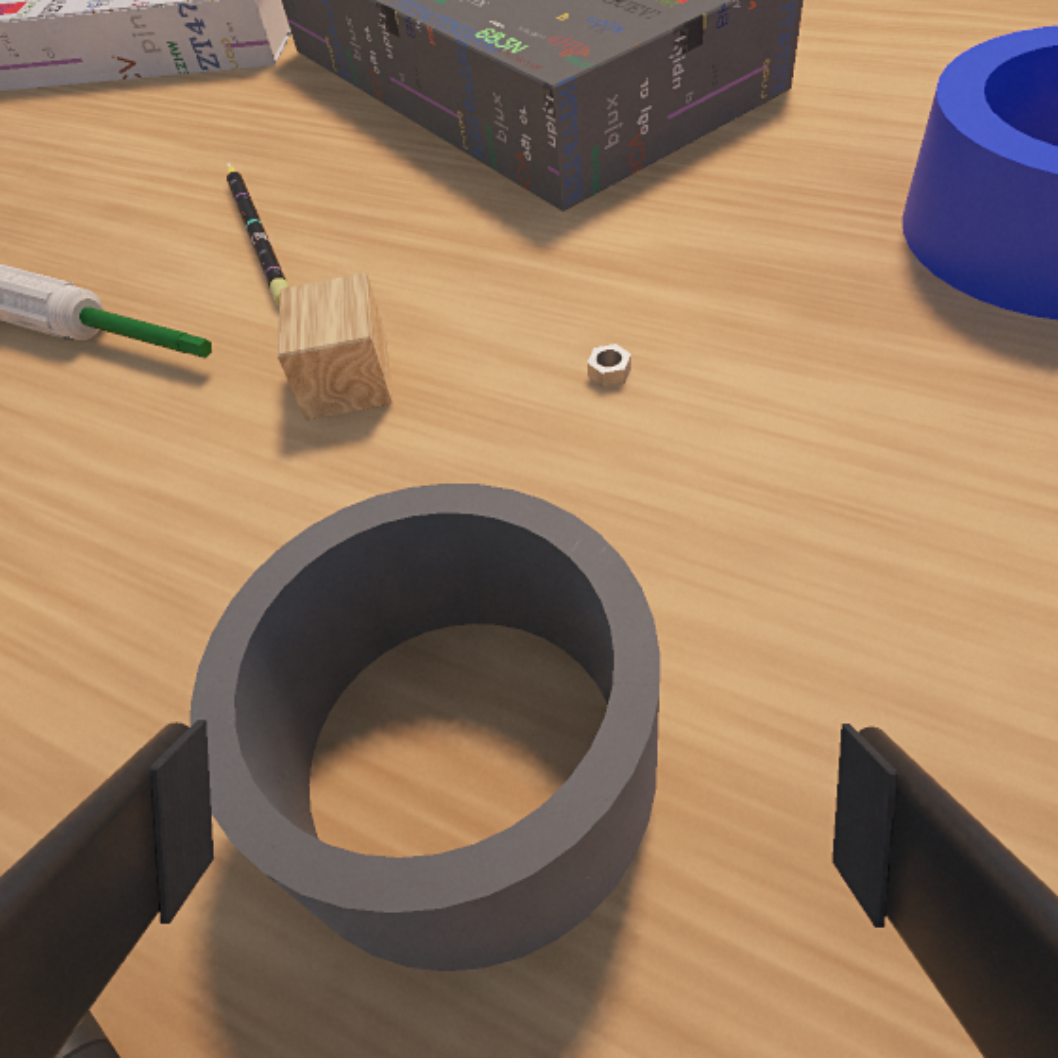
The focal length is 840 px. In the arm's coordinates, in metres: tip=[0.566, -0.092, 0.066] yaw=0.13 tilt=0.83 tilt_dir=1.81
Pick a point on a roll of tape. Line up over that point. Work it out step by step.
Roll of tape: pixel (384, 603)
Where the gripper would land if lowered vertically: (533, 824)
Offset right in the image ≈ -0.041 m
Offset up in the image ≈ 0.066 m
Image right, in the arm's axes = (cos(yaw), sin(yaw)) = (cos(0.13), sin(0.13)) = (0.992, 0.130)
Image up, in the arm's axes = (-sin(yaw), cos(yaw)) = (-0.130, 0.992)
Move = offset right · image right + offset up · image up = -0.041 · (0.992, 0.130) + 0.066 · (-0.130, 0.992) = (-0.049, 0.060) m
Goal = tip + move = (0.566, -0.092) + (-0.049, 0.060) = (0.517, -0.032) m
Length of the move = √((-0.049)² + 0.060²) = 0.077 m
Lined up to begin with (within 0.02 m)? 0.077 ≥ 0.02, so no
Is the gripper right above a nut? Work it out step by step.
Nut: pixel (609, 373)
Where the gripper would land if lowered vertically: (533, 824)
Offset right in the image ≈ 0.020 m
Offset up in the image ≈ 0.160 m
Image right, in the arm's axes = (cos(yaw), sin(yaw)) = (cos(0.13), sin(0.13)) = (0.992, 0.130)
Image up, in the arm's axes = (-sin(yaw), cos(yaw)) = (-0.130, 0.992)
Move = offset right · image right + offset up · image up = 0.020 · (0.992, 0.130) + 0.160 · (-0.130, 0.992) = (-0.001, 0.161) m
Goal = tip + move = (0.566, -0.092) + (-0.001, 0.161) = (0.565, 0.069) m
Length of the move = √((-0.001)² + 0.161²) = 0.161 m
Lined up (within 0.02 m)? 0.161 ≥ 0.02, so no
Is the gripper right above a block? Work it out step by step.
Block: pixel (333, 346)
Where the gripper would land if lowered vertically: (533, 824)
Offset right in the image ≈ -0.065 m
Offset up in the image ≈ 0.157 m
Image right, in the arm's axes = (cos(yaw), sin(yaw)) = (cos(0.13), sin(0.13)) = (0.992, 0.130)
Image up, in the arm's axes = (-sin(yaw), cos(yaw)) = (-0.130, 0.992)
Move = offset right · image right + offset up · image up = -0.065 · (0.992, 0.130) + 0.157 · (-0.130, 0.992) = (-0.085, 0.147) m
Goal = tip + move = (0.566, -0.092) + (-0.085, 0.147) = (0.481, 0.055) m
Length of the move = √((-0.085)² + 0.147²) = 0.170 m
Lined up (within 0.02 m)? 0.170 ≥ 0.02, so no
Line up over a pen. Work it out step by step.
Pen: pixel (257, 233)
Where the gripper would land if lowered vertically: (533, 824)
Offset right in the image ≈ -0.120 m
Offset up in the image ≈ 0.261 m
Image right, in the arm's axes = (cos(yaw), sin(yaw)) = (cos(0.13), sin(0.13)) = (0.992, 0.130)
Image up, in the arm's axes = (-sin(yaw), cos(yaw)) = (-0.130, 0.992)
Move = offset right · image right + offset up · image up = -0.120 · (0.992, 0.130) + 0.261 · (-0.130, 0.992) = (-0.153, 0.243) m
Goal = tip + move = (0.566, -0.092) + (-0.153, 0.243) = (0.413, 0.151) m
Length of the move = √((-0.153)² + 0.243²) = 0.287 m
Lined up to begin with (within 0.02 m)? 0.287 ≥ 0.02, so no
